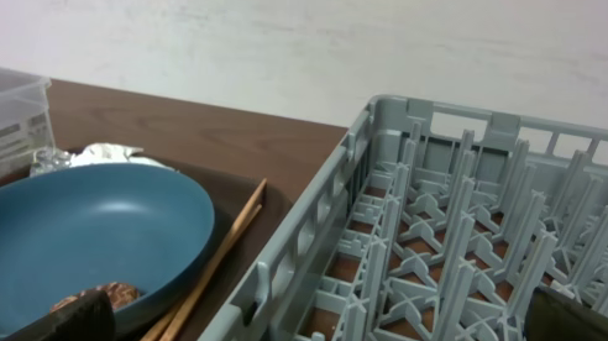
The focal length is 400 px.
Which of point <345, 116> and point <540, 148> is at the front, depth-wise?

Point <540, 148>

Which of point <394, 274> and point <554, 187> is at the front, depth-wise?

Point <394, 274>

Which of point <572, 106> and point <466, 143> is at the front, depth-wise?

Point <466, 143>

